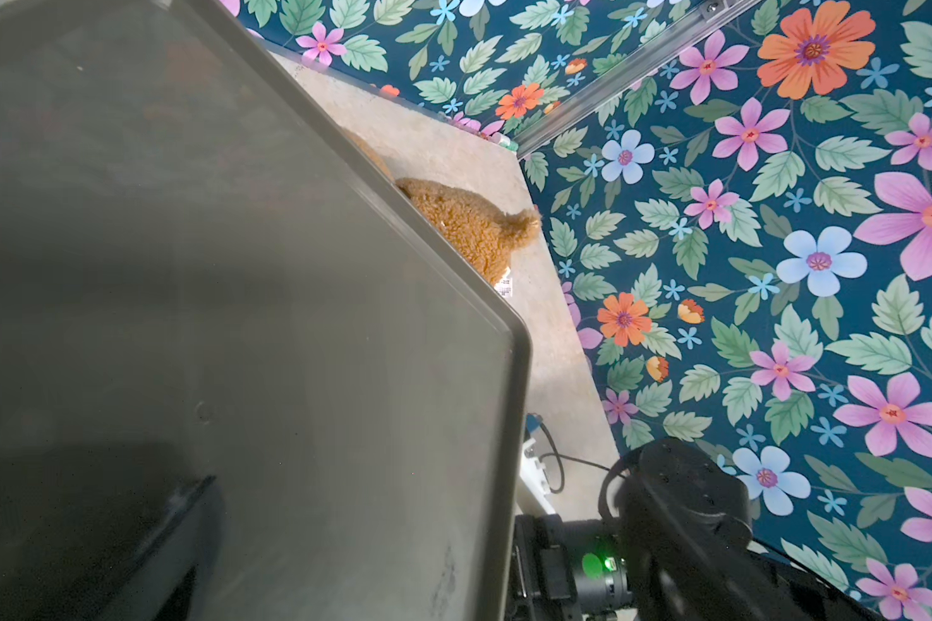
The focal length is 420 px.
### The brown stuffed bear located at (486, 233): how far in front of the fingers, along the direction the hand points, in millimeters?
287 millimeters

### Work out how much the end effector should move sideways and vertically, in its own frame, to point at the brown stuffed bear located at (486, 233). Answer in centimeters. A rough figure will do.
Right 5 centimeters and down 6 centimeters

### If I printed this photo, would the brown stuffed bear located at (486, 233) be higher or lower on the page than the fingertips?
Higher

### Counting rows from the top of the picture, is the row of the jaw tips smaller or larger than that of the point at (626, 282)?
Larger

